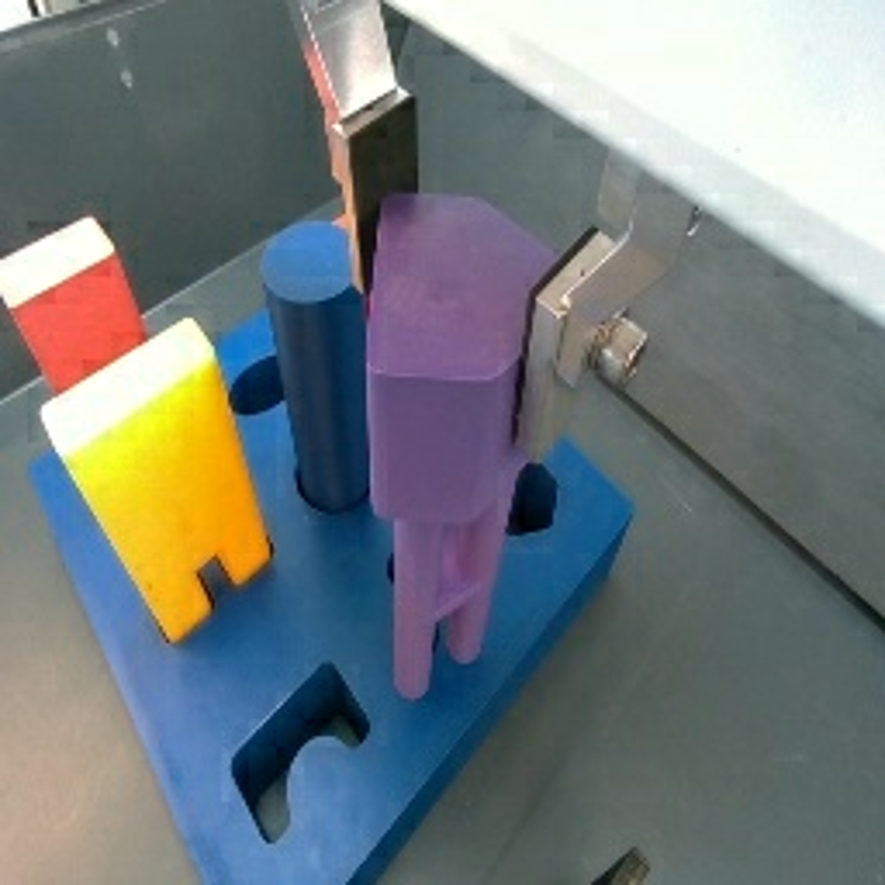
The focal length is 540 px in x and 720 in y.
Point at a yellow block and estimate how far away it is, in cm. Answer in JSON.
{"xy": [150, 440], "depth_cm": 18.2}
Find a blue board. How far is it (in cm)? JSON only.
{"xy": [281, 662], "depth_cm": 23.6}
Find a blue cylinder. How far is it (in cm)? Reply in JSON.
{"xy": [319, 319], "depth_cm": 20.5}
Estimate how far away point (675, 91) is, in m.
0.070
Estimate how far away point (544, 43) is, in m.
0.081
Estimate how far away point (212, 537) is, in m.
0.226
